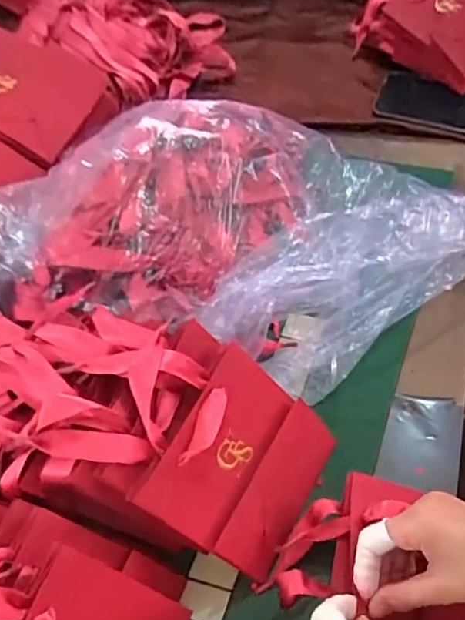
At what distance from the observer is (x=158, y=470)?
1.217ft

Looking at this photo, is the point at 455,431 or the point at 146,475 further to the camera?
the point at 455,431

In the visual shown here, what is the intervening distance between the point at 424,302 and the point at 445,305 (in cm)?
2.2

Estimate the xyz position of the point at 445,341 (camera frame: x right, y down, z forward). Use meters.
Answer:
(0.208, 0.033, 0.525)

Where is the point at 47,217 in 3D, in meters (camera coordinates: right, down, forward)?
(-0.155, -0.069, 0.554)

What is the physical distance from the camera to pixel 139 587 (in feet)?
1.215

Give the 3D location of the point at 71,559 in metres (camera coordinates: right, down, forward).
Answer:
(-0.099, 0.157, 0.338)

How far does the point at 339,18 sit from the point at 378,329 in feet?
1.685

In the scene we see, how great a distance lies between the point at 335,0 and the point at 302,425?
68.0 centimetres

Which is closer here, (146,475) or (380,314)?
(146,475)

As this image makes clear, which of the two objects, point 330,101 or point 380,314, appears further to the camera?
point 330,101

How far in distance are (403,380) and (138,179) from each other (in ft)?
0.972

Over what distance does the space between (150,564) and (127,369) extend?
0.143m

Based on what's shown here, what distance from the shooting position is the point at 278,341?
0.550 metres

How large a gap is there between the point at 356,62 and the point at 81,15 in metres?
0.356

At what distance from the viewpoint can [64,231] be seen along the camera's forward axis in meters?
0.562

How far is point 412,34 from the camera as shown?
74.8 cm

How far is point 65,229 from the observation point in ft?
1.846

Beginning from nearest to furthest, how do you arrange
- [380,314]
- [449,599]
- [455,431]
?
[449,599]
[455,431]
[380,314]

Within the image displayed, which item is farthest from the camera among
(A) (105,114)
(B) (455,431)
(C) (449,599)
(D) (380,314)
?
(A) (105,114)

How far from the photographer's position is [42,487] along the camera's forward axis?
395mm

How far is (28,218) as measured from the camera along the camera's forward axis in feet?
1.769

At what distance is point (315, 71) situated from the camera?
795 mm
